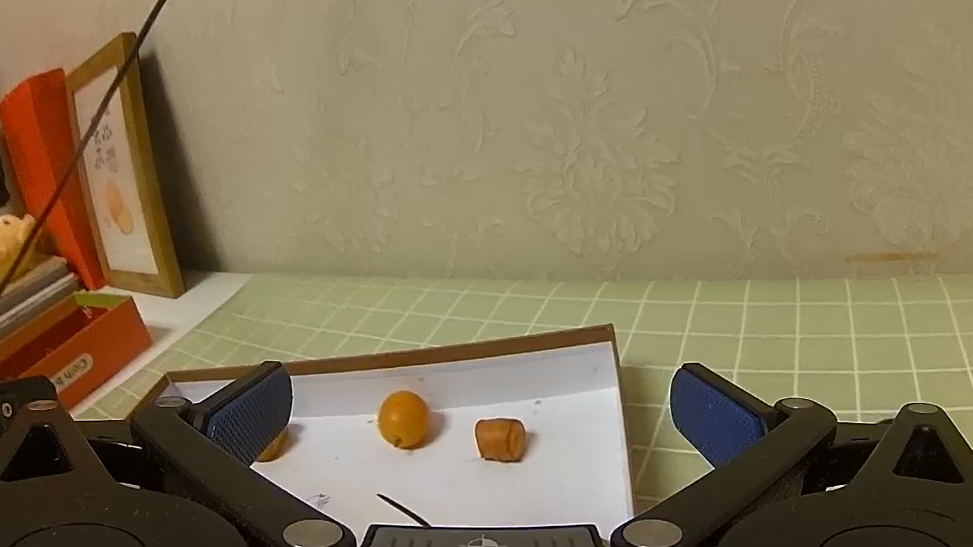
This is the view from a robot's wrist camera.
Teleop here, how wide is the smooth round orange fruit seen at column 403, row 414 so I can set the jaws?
3.0 cm, roughly.
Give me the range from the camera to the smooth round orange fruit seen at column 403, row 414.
Somewhere near 31.8 cm.
